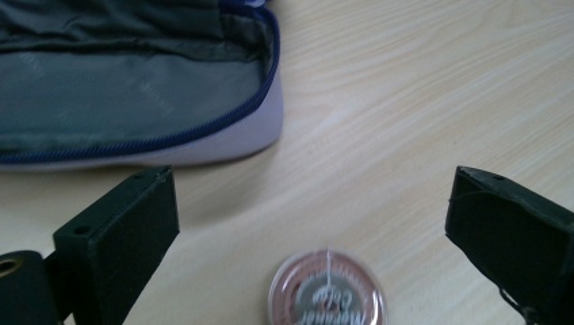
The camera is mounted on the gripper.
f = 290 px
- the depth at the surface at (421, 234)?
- 0.159 m
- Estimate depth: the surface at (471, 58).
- 0.241 m
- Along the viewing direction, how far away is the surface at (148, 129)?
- 0.181 m
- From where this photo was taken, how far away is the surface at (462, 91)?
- 0.219 m
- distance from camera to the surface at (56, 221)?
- 0.150 m
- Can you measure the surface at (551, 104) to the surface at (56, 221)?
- 0.332 m
